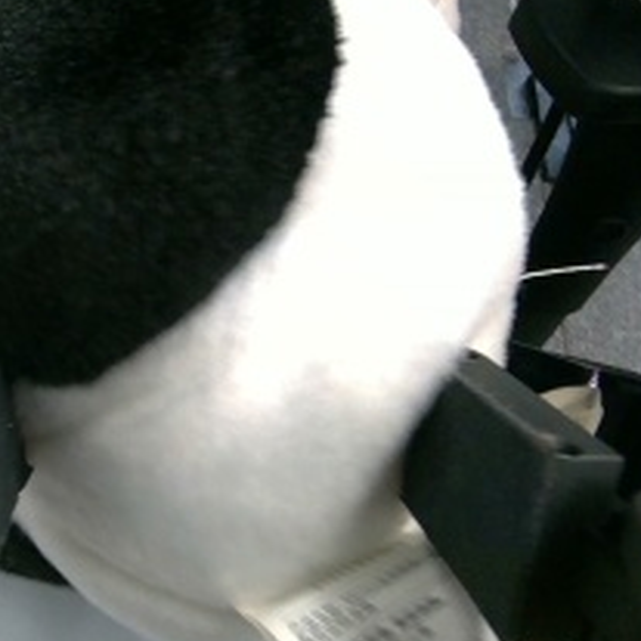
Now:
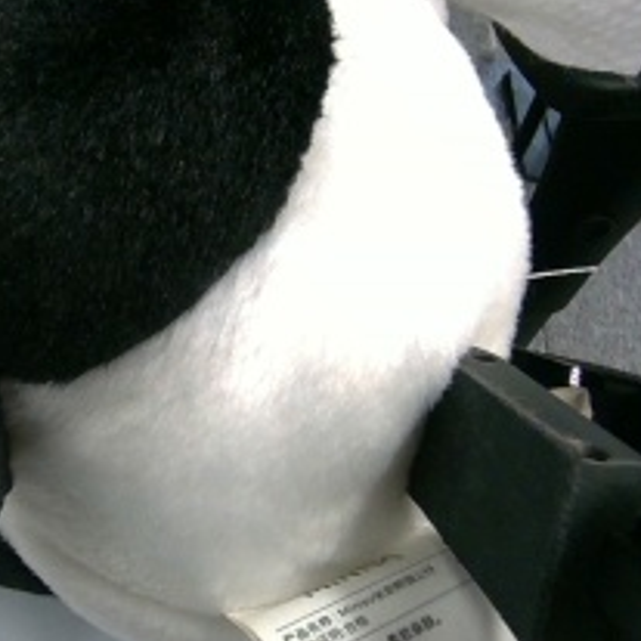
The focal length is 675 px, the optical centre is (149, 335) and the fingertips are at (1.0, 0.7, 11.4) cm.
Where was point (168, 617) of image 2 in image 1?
[181, 609]
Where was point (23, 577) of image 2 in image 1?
[41, 570]
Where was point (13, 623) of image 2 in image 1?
[33, 616]
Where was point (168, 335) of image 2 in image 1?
[185, 328]
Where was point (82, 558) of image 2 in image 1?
[98, 550]
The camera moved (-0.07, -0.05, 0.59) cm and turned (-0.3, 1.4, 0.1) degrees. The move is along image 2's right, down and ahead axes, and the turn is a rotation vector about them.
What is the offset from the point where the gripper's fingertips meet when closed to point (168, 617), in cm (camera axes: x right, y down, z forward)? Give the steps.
Match in image 1: (181, 609)
Lens distortion: small, but there's too little parallax to triangulate reliably
Depth by eye ≈ 9.9 cm
Right of the camera = (x - centre x) · depth / focal length = (168 - 149) · 9.9 / 675 = 0.3 cm
Down from the camera = (y - centre y) · depth / focal length = (617 - 335) · 9.9 / 675 = 4.1 cm
Offset = (right, down, depth) - fingertips = (0.3, 4.1, 9.9) - (1.0, 0.7, 11.4) = (-0.7, 3.4, -1.5) cm
Would closing now pinch that exact spot? no
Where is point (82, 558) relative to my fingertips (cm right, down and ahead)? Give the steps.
Match in image 1: (98, 550)
Lens distortion: small, but there's too little parallax to triangulate reliably
Depth by eye ≈ 10.0 cm
Right of the camera = (x - centre x) · depth / focal length = (82 - 149) · 10.0 / 675 = -1.0 cm
Down from the camera = (y - centre y) · depth / focal length = (558 - 335) · 10.0 / 675 = 3.3 cm
Offset = (right, down, depth) - fingertips = (-1.0, 3.3, 10.0) - (1.0, 0.7, 11.4) = (-2.0, 2.6, -1.4) cm
Would closing now pinch that exact spot? no
